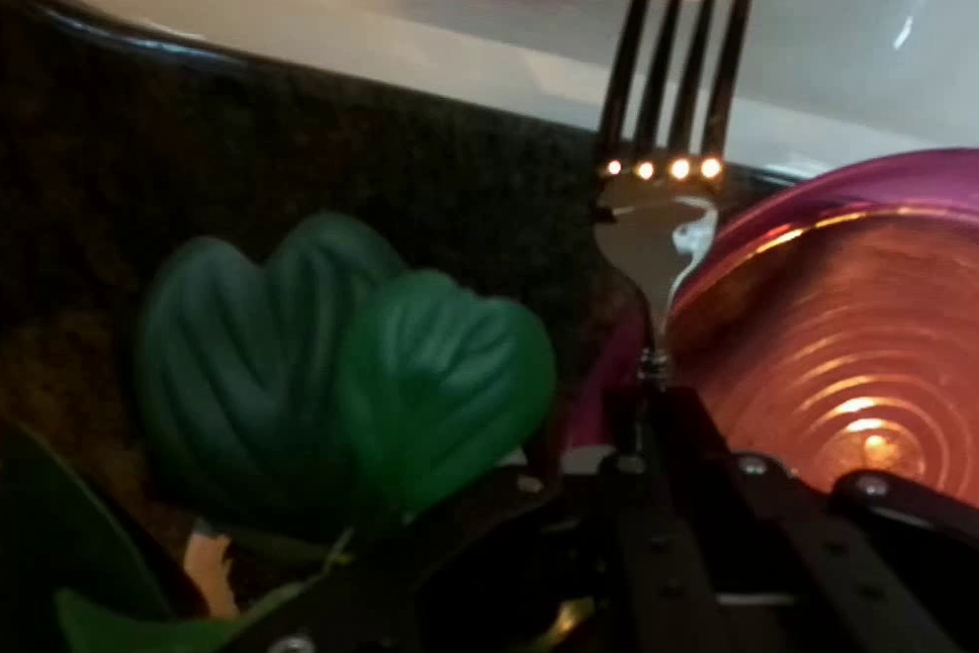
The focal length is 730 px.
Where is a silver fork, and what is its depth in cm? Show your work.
Location: (656, 201)
Edges: (602, 177), (717, 195)
Size in the image = sqrt((717 - 602)^2 + (195 - 177)^2) = 116 px
True size ≈ 2.5 cm
Depth = focal length * true size / size in the image = 730 * 2.5 / 116 = 15.7 cm
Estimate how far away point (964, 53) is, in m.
0.333
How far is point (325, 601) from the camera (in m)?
0.092
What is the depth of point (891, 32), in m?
0.349
